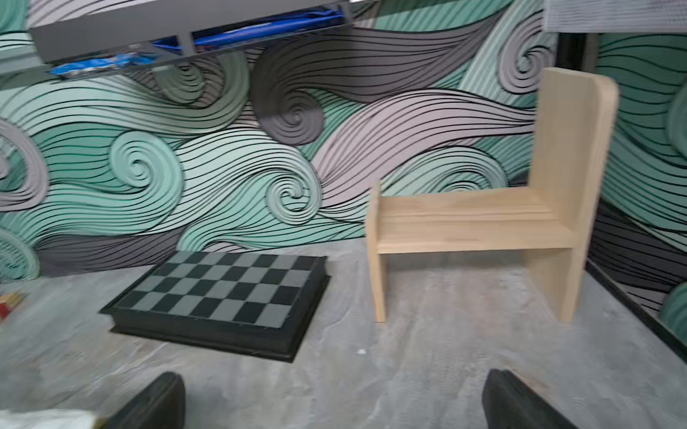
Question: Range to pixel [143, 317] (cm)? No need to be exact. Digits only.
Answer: 42

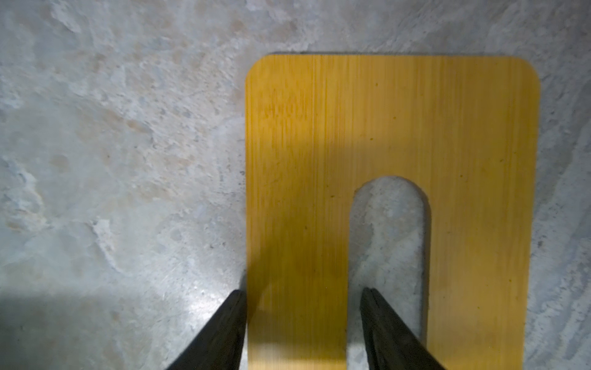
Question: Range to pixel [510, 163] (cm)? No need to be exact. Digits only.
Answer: 9

